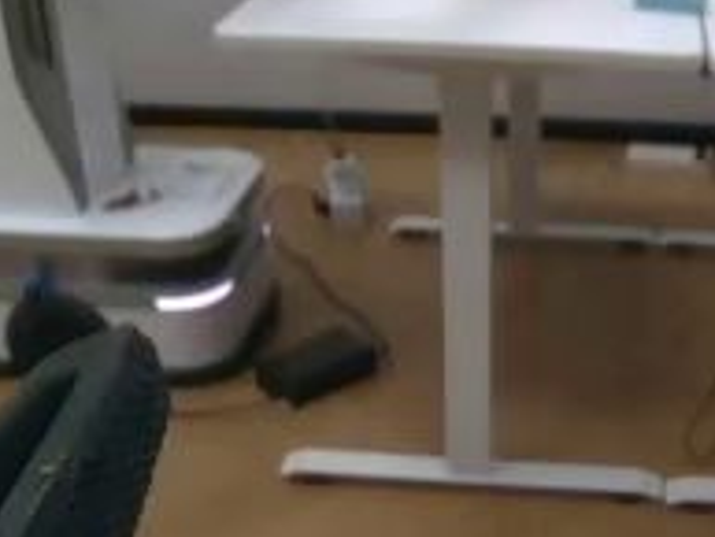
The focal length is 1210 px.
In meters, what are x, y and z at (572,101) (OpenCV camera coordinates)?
(0.594, -0.450, 3.304)

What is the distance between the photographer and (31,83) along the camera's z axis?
208.9 cm

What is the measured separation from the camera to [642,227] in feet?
8.990

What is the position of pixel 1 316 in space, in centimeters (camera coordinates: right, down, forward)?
(-60.6, 9.2, 220.9)

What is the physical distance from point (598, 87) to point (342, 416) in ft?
5.140

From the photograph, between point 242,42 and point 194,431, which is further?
point 194,431

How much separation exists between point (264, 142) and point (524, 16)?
73.34 inches

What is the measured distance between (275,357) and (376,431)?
0.801ft

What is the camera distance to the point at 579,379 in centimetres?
213.8

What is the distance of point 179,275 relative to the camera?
216.7cm

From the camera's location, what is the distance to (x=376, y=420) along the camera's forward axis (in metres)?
2.048

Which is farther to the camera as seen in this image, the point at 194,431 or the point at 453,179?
the point at 194,431

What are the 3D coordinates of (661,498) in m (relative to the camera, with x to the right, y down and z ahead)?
(0.466, 0.349, 1.775)

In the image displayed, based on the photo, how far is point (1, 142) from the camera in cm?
213.9

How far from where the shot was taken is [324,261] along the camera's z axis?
2637mm

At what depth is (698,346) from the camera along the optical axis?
7.312 feet

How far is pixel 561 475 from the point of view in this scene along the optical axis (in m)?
1.818

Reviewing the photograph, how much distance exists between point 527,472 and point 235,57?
193.7 centimetres

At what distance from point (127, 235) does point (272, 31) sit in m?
0.655

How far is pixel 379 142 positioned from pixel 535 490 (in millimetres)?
1669
